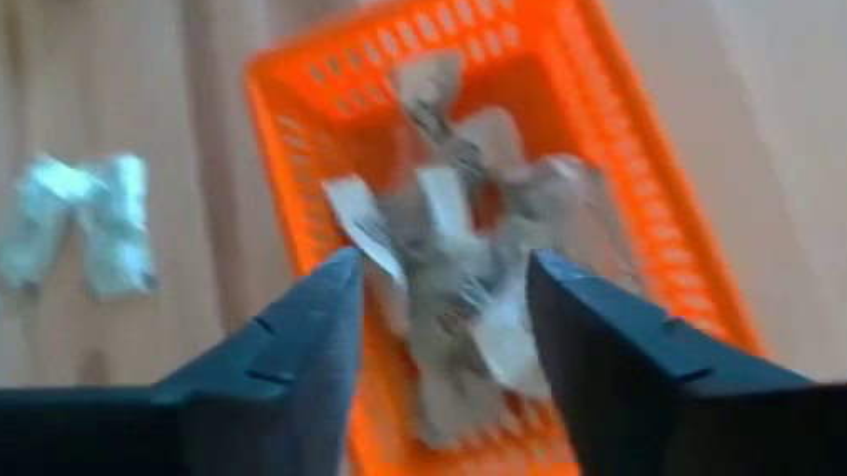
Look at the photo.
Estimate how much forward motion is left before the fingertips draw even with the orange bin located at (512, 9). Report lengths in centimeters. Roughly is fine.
10 centimeters ahead.
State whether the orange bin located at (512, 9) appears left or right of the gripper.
It's right for the orange bin located at (512, 9).
